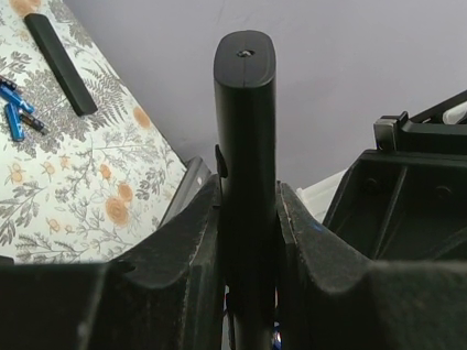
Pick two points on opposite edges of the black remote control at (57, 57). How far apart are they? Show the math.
Real span ≈ 15.4 cm
Endpoints: (32, 13), (89, 114)
Apparent span = √((89 - 32)² + (114 - 13)²) = 116 px
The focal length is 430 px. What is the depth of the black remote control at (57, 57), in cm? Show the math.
Depth = focal length × real span / apparent span = 430 × 15.4 / 116 = 57.1 cm
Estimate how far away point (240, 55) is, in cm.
9.4
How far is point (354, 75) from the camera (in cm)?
74.5
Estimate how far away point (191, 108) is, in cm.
78.7
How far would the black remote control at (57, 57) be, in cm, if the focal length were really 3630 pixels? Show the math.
Depth = focal length × real span / apparent span = 3630 × 15.4 / 116 = 481.9 cm
